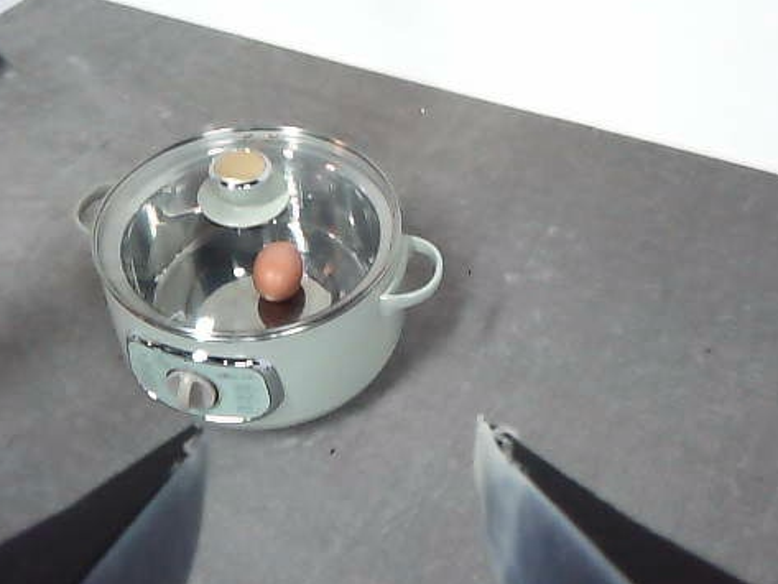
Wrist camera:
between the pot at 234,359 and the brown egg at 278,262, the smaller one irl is the brown egg.
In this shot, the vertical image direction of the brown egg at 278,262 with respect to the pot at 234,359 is up.
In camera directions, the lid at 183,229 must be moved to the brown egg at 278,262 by 0.085 metres to the right, 0.030 metres down and 0.024 metres back.
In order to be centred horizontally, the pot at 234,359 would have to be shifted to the right.
